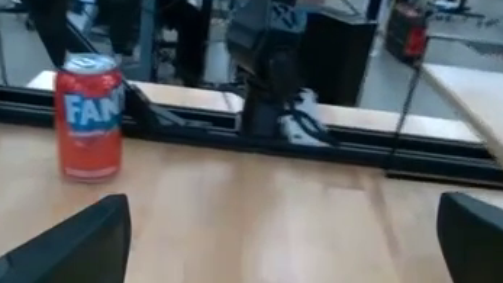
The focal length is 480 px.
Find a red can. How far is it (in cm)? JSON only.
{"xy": [87, 81], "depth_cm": 43.2}
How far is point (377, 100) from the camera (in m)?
2.953
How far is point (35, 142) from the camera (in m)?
0.545
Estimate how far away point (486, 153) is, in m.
0.615
